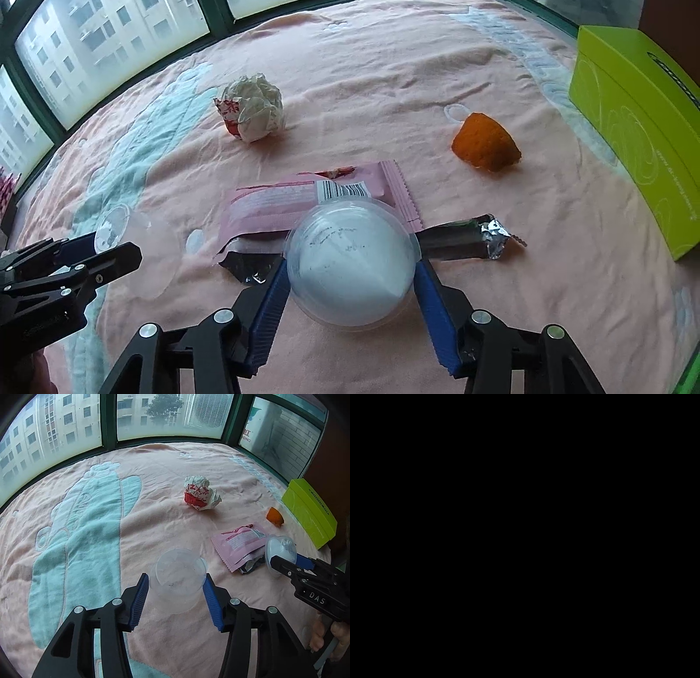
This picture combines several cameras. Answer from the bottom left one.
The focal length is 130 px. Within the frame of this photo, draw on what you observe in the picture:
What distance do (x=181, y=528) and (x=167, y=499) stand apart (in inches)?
2.72

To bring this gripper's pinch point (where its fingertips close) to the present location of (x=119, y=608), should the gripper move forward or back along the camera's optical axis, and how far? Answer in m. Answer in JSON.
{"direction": "back", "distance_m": 0.061}

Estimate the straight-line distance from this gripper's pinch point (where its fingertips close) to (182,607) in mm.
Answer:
40

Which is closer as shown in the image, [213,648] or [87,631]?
[87,631]

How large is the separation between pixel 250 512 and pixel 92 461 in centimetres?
46.0

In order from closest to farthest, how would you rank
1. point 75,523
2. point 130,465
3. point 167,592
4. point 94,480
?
point 167,592 < point 75,523 < point 94,480 < point 130,465

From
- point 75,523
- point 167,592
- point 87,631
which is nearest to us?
point 87,631

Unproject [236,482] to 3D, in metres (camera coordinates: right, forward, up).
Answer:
(0.163, 0.302, 0.157)

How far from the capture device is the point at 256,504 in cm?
26.9

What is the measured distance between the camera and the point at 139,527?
0.622ft

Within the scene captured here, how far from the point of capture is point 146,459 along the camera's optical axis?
0.32 m

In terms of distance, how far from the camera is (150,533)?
0.19 meters

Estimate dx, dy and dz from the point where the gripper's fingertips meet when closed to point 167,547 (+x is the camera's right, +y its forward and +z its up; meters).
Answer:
(-0.010, 0.049, 0.028)

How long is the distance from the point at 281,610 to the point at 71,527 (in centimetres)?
36.6

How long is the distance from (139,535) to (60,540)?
0.14 metres

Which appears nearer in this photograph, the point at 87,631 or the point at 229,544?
the point at 87,631

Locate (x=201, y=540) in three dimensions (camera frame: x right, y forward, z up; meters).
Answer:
(0.039, 0.193, 0.003)

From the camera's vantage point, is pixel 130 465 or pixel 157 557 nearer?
pixel 157 557

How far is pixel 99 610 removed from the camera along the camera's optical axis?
0.07 metres

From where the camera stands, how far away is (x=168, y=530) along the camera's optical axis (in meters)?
0.19

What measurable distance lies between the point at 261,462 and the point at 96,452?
29.64 inches

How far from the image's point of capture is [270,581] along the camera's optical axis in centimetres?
16.6

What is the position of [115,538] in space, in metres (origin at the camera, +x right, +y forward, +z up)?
(-0.084, 0.176, 0.006)

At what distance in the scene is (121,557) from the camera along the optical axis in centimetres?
16.3

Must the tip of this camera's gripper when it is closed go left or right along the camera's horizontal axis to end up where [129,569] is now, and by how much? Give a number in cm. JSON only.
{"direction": "left", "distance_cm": 5.5}

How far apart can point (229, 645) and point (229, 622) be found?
0.059 ft

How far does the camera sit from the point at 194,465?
325 millimetres
